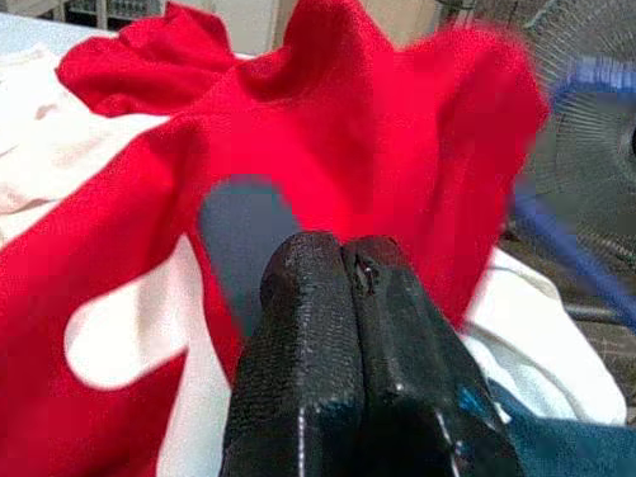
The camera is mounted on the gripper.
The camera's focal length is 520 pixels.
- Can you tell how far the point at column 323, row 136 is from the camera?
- About 14.6 centimeters from the camera.
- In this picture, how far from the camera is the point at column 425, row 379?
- The point at column 425, row 379 sits about 6.0 centimeters away.
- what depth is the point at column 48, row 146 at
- I'd say 26.6 centimeters.
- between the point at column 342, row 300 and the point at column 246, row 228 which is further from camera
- That's the point at column 246, row 228.
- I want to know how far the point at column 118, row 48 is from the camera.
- It's roughly 46.3 centimeters from the lens.
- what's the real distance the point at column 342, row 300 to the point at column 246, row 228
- Looks like 5.2 centimeters.
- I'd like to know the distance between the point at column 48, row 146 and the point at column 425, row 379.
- Best guess: 26.6 centimeters.
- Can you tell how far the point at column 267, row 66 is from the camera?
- The point at column 267, row 66 sits about 19.8 centimeters away.
